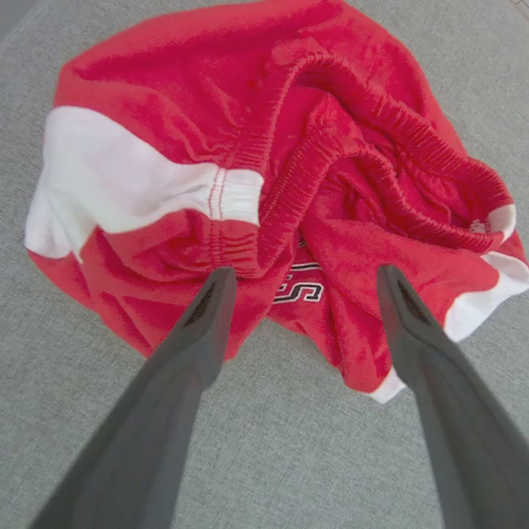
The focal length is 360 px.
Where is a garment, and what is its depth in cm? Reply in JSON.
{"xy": [253, 149], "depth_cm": 13.3}
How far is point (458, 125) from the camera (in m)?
0.222
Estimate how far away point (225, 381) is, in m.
0.172
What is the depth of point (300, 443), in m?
0.180
